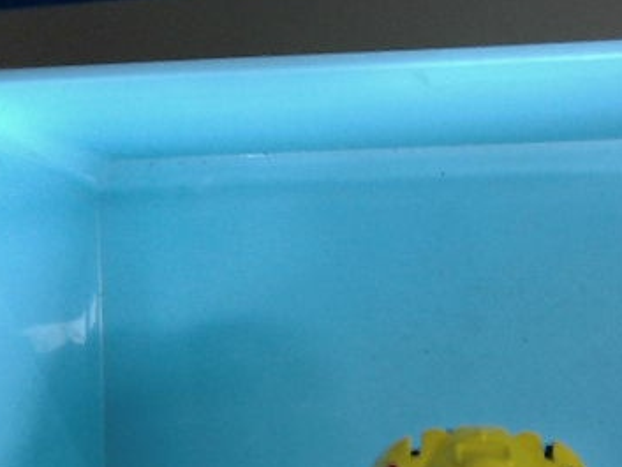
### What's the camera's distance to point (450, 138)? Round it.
12 inches.

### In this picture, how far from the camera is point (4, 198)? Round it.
11 inches.

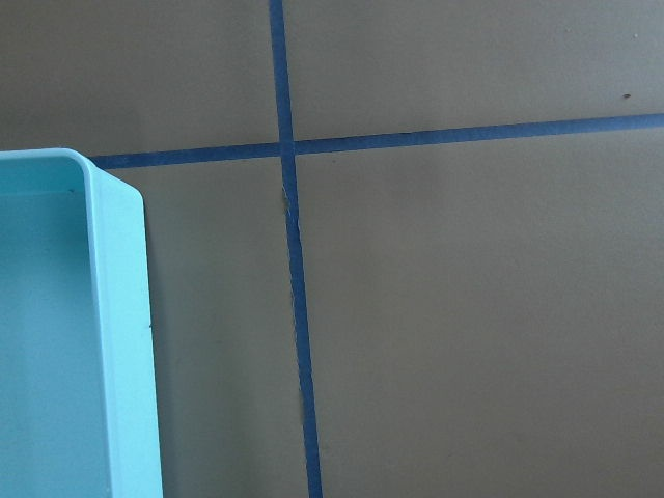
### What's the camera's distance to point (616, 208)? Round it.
14 inches.

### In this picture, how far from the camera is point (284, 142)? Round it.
14 inches.

